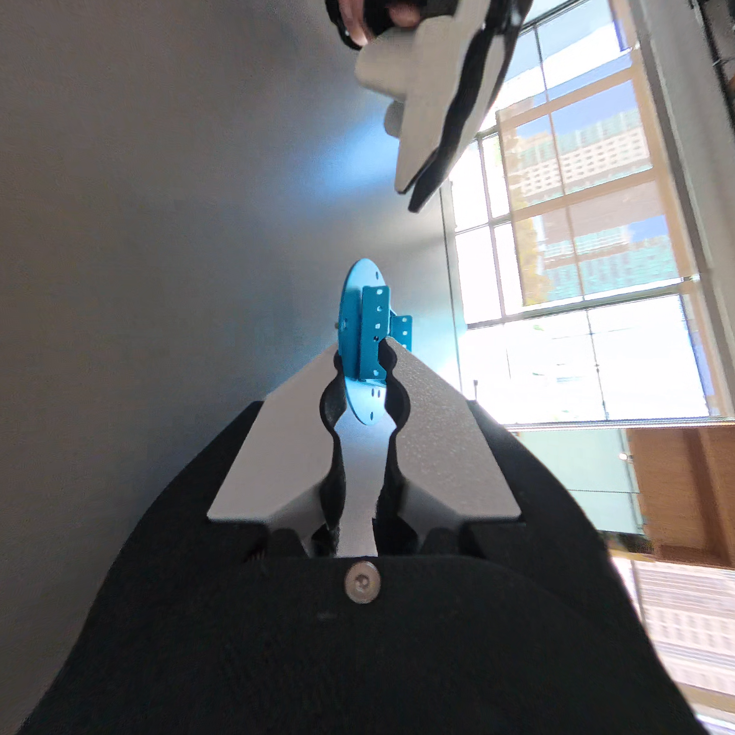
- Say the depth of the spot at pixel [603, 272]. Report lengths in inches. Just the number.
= 124.1
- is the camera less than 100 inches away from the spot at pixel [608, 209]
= no
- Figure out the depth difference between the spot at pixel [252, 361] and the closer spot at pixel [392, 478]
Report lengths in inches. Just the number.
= 2.0
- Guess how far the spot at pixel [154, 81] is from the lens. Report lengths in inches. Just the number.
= 4.1
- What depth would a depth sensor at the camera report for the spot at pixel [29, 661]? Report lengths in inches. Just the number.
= 2.5
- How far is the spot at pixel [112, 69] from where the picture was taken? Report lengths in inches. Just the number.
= 3.6
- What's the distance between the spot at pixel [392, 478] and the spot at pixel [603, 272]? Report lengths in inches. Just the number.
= 158.8
